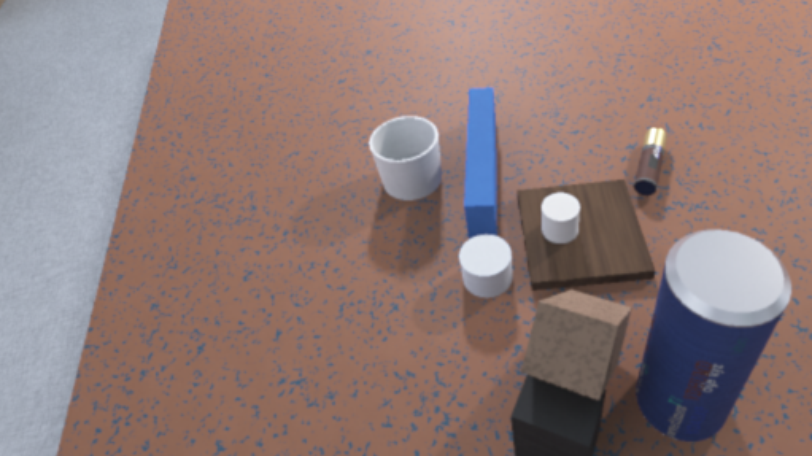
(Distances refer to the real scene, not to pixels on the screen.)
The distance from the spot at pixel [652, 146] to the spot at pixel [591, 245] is 113 mm.
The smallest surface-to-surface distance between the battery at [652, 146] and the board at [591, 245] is 6 mm.
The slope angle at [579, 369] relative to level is 39 degrees.
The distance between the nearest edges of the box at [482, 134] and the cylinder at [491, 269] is 18 mm.
